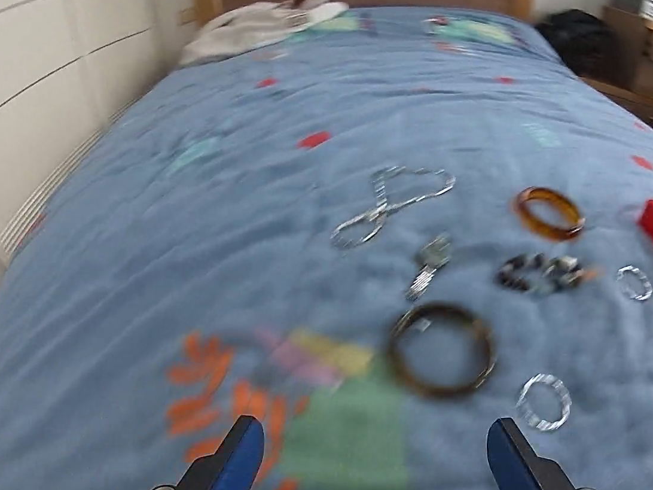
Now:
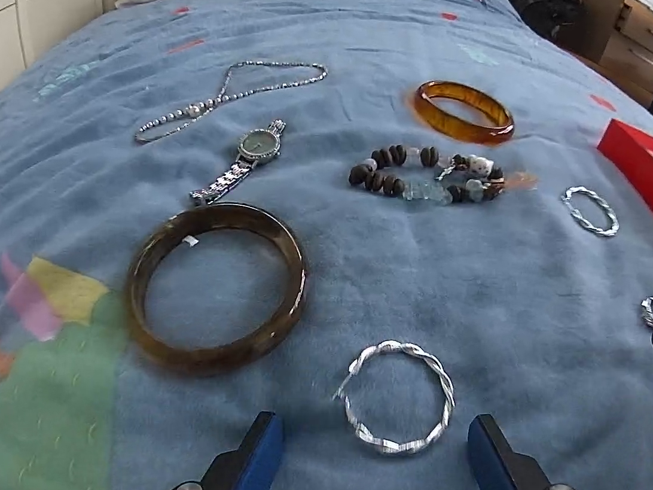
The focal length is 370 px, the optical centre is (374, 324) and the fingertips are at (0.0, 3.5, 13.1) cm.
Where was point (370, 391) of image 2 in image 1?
[533, 400]
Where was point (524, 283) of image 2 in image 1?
[597, 340]
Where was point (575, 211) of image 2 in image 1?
[624, 286]
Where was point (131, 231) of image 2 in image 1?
[374, 317]
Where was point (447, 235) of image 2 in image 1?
[555, 314]
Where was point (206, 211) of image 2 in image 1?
[425, 307]
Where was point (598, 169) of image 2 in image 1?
[639, 247]
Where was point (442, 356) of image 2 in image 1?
[561, 381]
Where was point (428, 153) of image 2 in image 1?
[538, 258]
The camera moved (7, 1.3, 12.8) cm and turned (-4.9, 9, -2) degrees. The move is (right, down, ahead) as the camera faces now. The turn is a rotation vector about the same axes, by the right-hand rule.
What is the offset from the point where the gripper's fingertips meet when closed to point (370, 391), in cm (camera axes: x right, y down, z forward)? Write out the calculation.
Match in image 1: (533, 400)
Lens distortion: too large to triangulate
Estimated depth ≈ 12.2 cm
Right of the camera = (x − centre x) × depth / focal length = (370 − 374) × 12.2 / 370 = -0.1 cm
Down from the camera = (y − centre y) × depth / focal length = (391 − 324) × 12.2 / 370 = 2.2 cm
From the fingertips = (right, down, depth) − fingertips = (-0.1, 2.2, 12.2) − (0.0, 3.5, 13.1) = (-0.1, -1.3, -0.9) cm
Would the fingertips close on that exact spot? maybe
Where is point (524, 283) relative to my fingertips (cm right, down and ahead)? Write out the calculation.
Match in image 1: (597, 340)
Lens distortion: too large to triangulate
Estimated depth ≈ 15.3 cm
Right of the camera ≈ 6.6 cm
Down from the camera ≈ -1.8 cm
From the fingertips = (right, down, depth) − fingertips = (6.6, -1.8, 15.3) − (0.0, 3.5, 13.1) = (6.6, -5.3, 2.2) cm
Would the fingertips close on that exact spot? no
